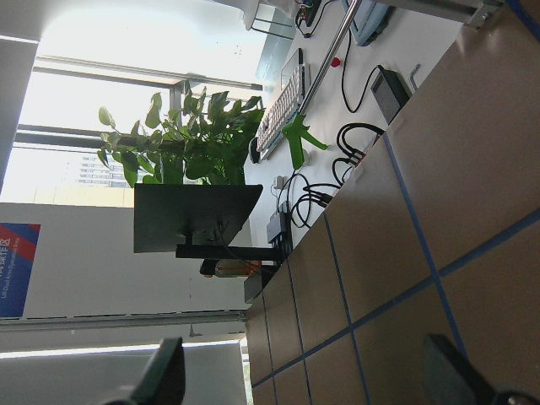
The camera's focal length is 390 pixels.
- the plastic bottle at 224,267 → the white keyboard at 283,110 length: 0.584 m
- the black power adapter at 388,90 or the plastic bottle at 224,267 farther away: The plastic bottle
